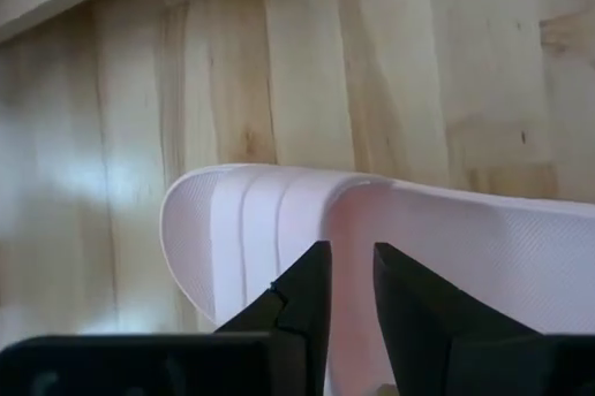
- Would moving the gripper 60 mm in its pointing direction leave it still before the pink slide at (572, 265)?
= no
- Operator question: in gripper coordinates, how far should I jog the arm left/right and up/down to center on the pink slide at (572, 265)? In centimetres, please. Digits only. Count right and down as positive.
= 9.9, 2.8
